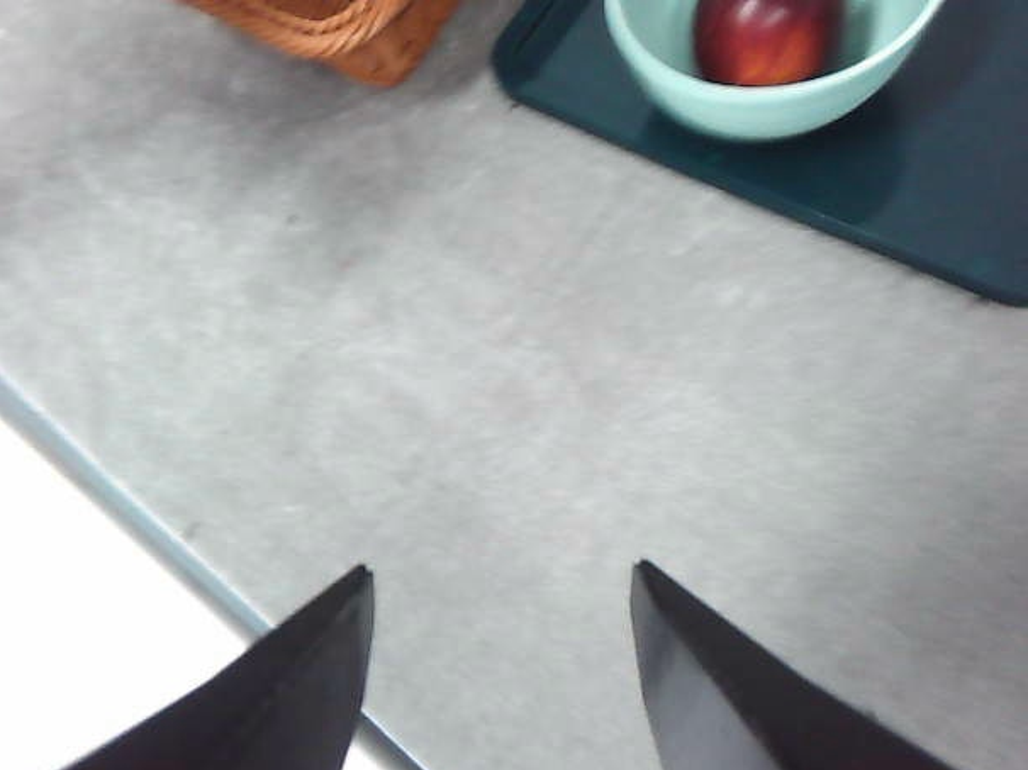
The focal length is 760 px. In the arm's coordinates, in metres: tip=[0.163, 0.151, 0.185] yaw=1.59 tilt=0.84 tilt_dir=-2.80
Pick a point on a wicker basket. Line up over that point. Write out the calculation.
Wicker basket: at (374, 41)
Where the gripper would land: (655, 672)
Gap right in the image ≈ -0.097 m
Gap up in the image ≈ 0.269 m
Image right, in the arm's axes = (cos(yaw), sin(yaw)) = (cos(1.59), sin(1.59)) = (-0.019, 1.000)
Image up, in the arm's axes = (-sin(yaw), cos(yaw)) = (-1.000, -0.019)
Move = gap right × image right + gap up × image up = -0.097 × (-0.019, 1.000) + 0.269 × (-1.000, -0.019) = (-0.267, -0.102) m
Goal = tip + move = (0.163, 0.151) + (-0.267, -0.102) = (-0.104, 0.049) m
Length of the move = √((-0.267)² + (-0.102)²) = 0.286 m
Lined up already (within 0.02 m)? 0.286 ≥ 0.02, so no
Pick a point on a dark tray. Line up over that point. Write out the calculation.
Dark tray: at (916, 177)
Where the gripper would land: (655, 672)
Gap right in the image ≈ 0.114 m
Gap up in the image ≈ 0.177 m
Image right, in the arm's axes = (cos(yaw), sin(yaw)) = (cos(1.59), sin(1.59)) = (-0.019, 1.000)
Image up, in the arm's axes = (-sin(yaw), cos(yaw)) = (-1.000, -0.019)
Move = gap right × image right + gap up × image up = 0.114 × (-0.019, 1.000) + 0.177 × (-1.000, -0.019) = (-0.179, 0.111) m
Goal = tip + move = (0.163, 0.151) + (-0.179, 0.111) = (-0.016, 0.262) m
Length of the move = √((-0.179)² + 0.111²) = 0.211 m
Lined up already (within 0.02 m)? 0.211 ≥ 0.02, so no
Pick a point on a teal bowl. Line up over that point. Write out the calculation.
Teal bowl: at (648, 29)
Where the gripper would land: (655, 672)
Gap right in the image ≈ 0.024 m
Gap up in the image ≈ 0.238 m
Image right, in the arm's axes = (cos(yaw), sin(yaw)) = (cos(1.59), sin(1.59)) = (-0.019, 1.000)
Image up, in the arm's axes = (-sin(yaw), cos(yaw)) = (-1.000, -0.019)
Move = gap right × image right + gap up × image up = 0.024 × (-0.019, 1.000) + 0.238 × (-1.000, -0.019) = (-0.238, 0.019) m
Goal = tip + move = (0.163, 0.151) + (-0.238, 0.019) = (-0.075, 0.170) m
Length of the move = √((-0.238)² + 0.019²) = 0.239 m
Lined up already (within 0.02 m)? 0.239 ≥ 0.02, so no
